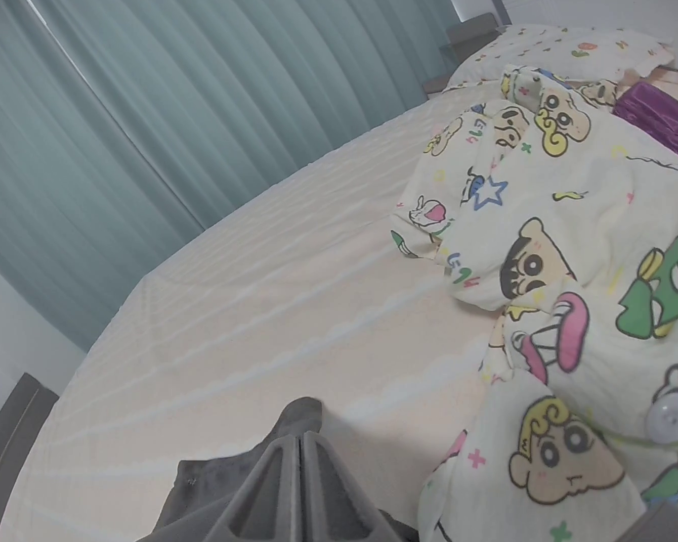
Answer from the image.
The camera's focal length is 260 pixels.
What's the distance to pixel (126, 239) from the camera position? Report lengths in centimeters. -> 125.3cm
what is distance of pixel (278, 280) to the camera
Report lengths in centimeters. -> 34.0cm
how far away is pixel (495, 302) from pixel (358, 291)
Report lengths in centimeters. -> 13.1cm
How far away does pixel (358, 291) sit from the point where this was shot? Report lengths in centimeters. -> 25.0cm
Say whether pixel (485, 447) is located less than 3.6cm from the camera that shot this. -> no
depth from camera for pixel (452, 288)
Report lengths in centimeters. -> 15.4cm
